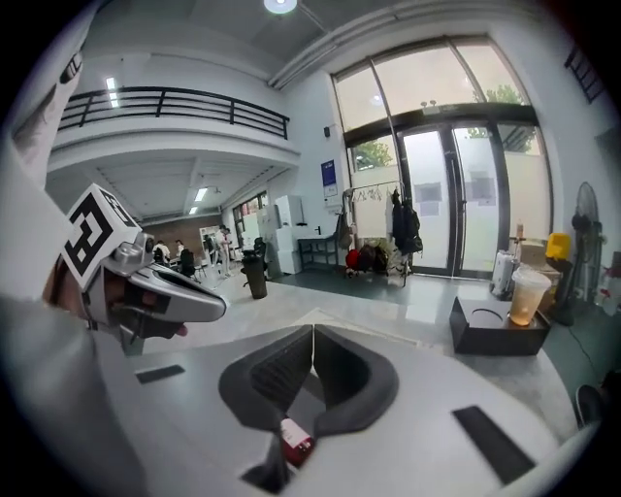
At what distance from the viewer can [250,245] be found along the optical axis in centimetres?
475.3

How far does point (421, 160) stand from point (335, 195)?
1.61m

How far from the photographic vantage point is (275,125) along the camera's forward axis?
2579 mm

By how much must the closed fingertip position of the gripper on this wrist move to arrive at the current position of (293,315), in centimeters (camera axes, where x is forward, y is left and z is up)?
(35.8, 6.4, -16.3)

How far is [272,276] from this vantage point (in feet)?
12.42

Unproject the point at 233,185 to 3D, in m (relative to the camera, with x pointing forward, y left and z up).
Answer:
(4.005, 2.540, 2.061)

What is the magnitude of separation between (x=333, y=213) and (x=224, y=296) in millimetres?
2431

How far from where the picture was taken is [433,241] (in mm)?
2019

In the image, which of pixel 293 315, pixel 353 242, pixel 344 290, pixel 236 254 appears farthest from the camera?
pixel 236 254

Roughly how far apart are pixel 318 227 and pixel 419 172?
2.11 meters

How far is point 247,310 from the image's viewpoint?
0.52m

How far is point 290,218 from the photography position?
3.03m

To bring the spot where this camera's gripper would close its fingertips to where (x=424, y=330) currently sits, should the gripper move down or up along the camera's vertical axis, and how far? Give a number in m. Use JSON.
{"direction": "down", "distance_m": 0.156}

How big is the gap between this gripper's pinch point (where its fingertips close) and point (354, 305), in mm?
426

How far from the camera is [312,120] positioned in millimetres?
2443

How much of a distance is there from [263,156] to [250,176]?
1605 mm

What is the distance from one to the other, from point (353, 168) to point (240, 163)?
8.066ft

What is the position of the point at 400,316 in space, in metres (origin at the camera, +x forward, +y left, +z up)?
(0.380, -0.257, -0.196)

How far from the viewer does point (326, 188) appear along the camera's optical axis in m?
2.69

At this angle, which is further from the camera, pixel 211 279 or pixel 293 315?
pixel 211 279

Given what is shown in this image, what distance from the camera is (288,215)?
3041 mm

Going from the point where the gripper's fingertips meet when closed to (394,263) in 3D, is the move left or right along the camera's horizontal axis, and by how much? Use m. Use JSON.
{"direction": "right", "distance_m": 1.251}

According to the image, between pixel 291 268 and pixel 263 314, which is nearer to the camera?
pixel 263 314

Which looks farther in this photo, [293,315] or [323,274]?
[323,274]

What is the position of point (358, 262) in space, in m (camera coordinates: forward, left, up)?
(2.459, -0.761, -0.189)

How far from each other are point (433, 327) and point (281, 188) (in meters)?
3.80

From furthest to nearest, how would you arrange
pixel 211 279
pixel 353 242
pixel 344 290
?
pixel 211 279, pixel 353 242, pixel 344 290
